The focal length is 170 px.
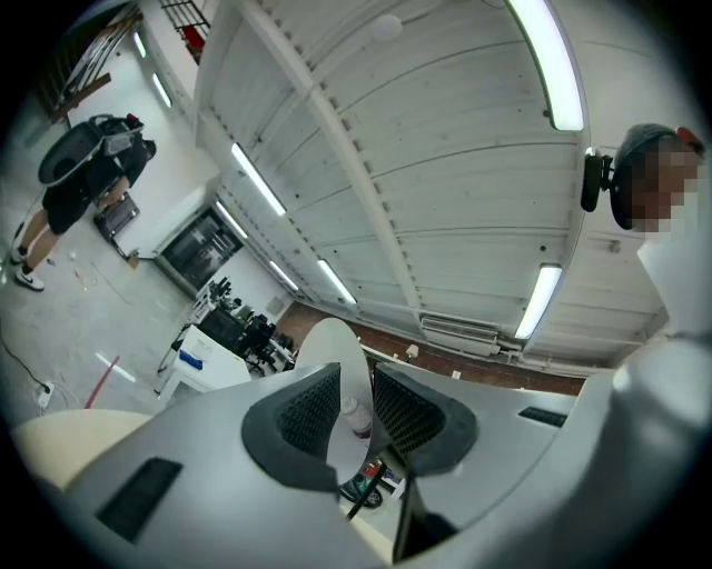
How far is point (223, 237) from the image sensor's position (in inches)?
170.02

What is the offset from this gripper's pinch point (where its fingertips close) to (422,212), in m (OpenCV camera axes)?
(0.681, -0.795, 1.524)

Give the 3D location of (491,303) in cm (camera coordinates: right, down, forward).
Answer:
(188.9, 29.8, 199.1)

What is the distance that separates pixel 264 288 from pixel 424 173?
4.871m

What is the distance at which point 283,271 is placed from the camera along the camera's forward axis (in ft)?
14.820

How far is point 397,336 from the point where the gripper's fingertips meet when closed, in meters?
3.968

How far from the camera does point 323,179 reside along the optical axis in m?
1.927

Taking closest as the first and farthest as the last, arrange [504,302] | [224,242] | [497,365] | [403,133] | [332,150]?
[403,133]
[332,150]
[504,302]
[497,365]
[224,242]

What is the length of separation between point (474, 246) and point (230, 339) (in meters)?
3.053

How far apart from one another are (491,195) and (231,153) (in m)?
3.950

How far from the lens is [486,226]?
4.373 feet

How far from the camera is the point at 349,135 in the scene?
4.350 feet

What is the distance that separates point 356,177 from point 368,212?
0.410m

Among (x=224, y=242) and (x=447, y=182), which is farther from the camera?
(x=224, y=242)

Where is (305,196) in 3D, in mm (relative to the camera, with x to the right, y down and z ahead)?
(-778, -1315, 2319)

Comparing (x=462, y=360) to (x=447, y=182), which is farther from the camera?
(x=462, y=360)

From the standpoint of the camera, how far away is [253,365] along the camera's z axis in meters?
3.256

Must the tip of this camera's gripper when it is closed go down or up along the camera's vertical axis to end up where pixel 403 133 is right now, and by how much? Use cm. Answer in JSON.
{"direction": "up", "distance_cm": 131.6}

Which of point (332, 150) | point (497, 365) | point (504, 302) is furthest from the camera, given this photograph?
point (497, 365)

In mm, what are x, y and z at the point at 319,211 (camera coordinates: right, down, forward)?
(-570, -1101, 2445)

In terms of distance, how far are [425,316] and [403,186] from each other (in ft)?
7.191

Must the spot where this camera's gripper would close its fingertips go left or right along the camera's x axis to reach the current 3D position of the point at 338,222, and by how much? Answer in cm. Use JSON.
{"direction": "left", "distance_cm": 28.0}

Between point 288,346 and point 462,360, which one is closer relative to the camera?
point 462,360

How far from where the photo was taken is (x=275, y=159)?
1.986 metres

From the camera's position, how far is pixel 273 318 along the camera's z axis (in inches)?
182.79

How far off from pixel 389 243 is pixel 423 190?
754 millimetres

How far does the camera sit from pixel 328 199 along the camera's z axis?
2160 millimetres
